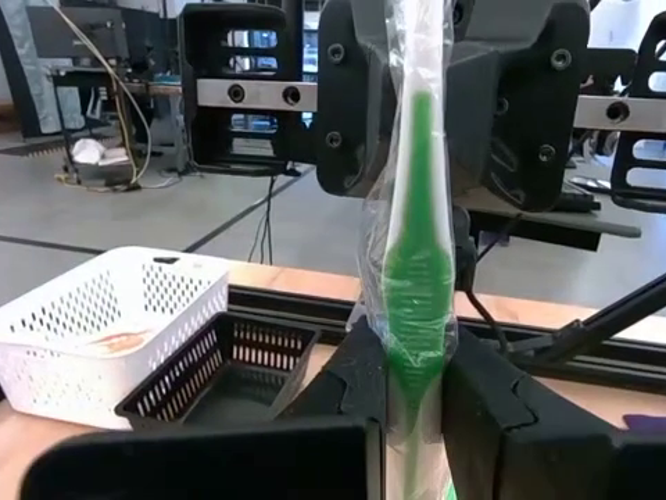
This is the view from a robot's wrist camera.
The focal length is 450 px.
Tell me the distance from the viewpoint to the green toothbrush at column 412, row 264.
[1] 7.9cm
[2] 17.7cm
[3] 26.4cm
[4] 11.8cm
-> [1]
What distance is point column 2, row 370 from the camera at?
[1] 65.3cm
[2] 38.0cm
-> [2]
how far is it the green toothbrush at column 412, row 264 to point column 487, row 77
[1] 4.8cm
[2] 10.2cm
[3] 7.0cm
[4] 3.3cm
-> [1]
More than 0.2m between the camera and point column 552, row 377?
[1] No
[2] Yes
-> [2]
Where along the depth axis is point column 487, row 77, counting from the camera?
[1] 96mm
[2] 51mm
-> [1]
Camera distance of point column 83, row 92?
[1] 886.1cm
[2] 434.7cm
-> [2]
